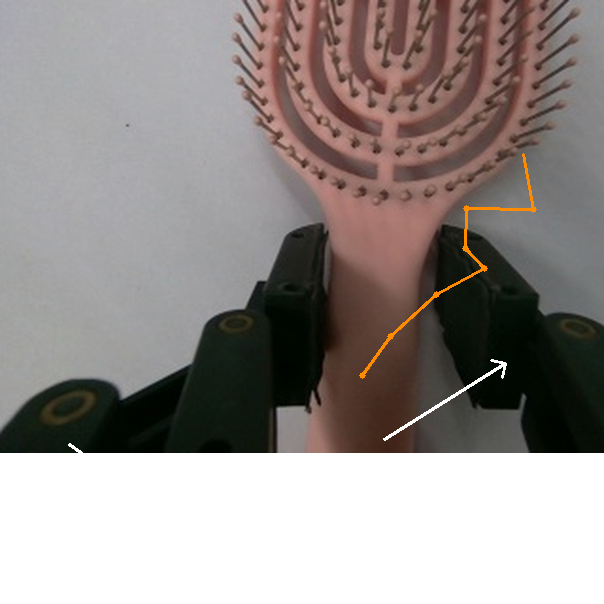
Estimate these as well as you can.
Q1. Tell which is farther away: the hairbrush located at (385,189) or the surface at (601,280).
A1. The surface at (601,280)

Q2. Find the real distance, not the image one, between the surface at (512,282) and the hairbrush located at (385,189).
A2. 28 mm

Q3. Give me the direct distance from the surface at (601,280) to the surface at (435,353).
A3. 47 mm

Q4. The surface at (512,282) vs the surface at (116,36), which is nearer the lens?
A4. The surface at (512,282)

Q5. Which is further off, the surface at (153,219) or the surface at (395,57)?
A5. The surface at (153,219)

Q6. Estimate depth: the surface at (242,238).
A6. 115 mm

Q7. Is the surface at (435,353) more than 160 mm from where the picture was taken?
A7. No

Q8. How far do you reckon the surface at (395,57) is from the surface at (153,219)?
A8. 78 mm

